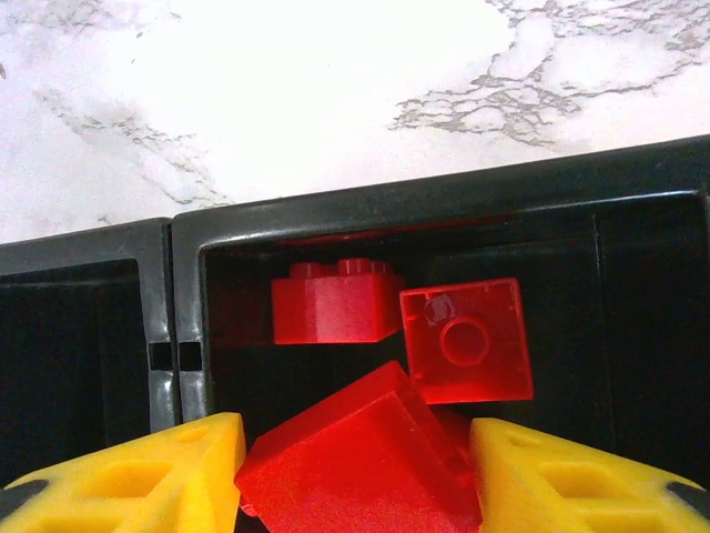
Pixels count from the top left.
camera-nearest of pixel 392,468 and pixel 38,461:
pixel 392,468
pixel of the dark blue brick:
not in the image
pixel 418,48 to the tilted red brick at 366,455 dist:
14.9 cm
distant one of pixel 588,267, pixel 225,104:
pixel 225,104
